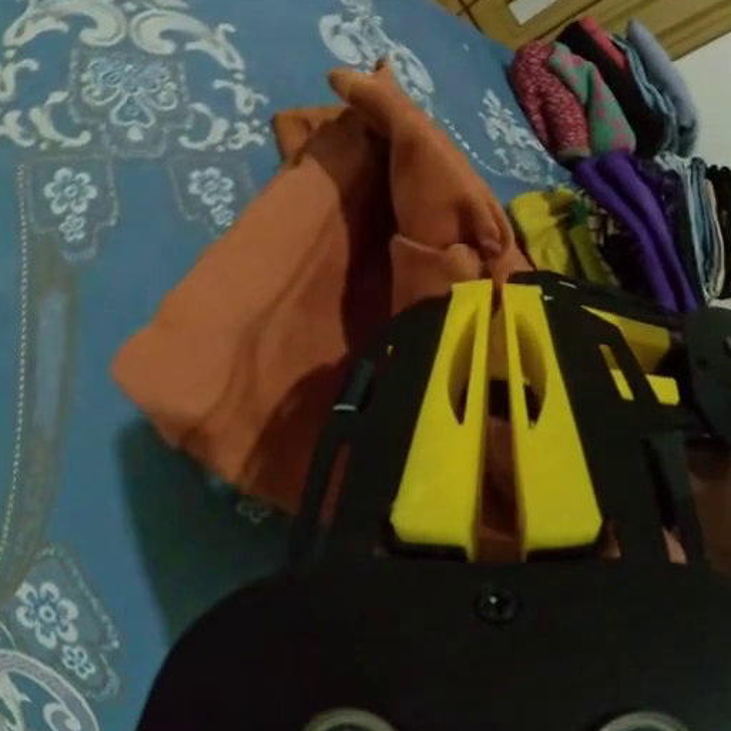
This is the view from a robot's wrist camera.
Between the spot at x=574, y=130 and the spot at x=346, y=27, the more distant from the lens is the spot at x=574, y=130.
